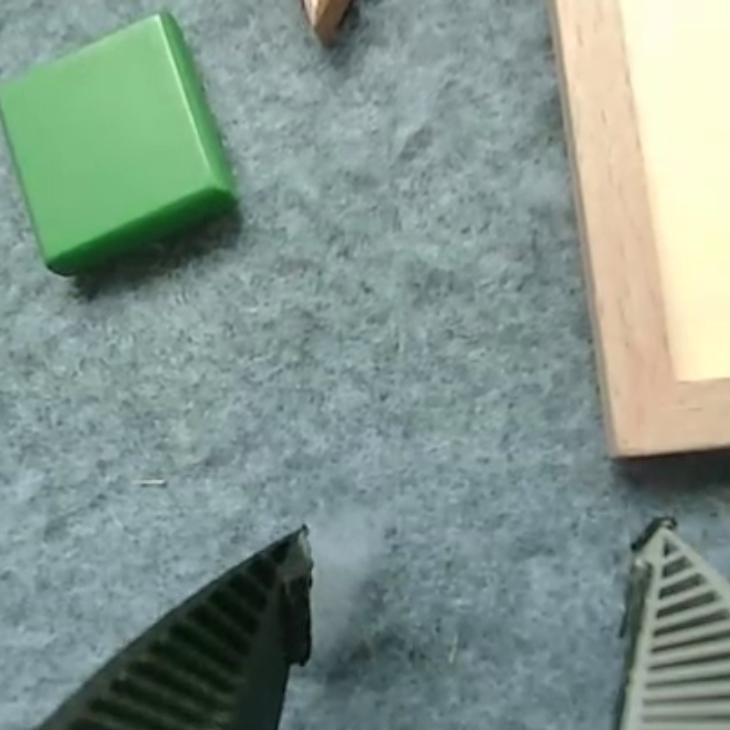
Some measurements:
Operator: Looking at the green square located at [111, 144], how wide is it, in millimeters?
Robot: 35 millimeters.
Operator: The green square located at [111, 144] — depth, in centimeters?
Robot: 14.0 centimeters.
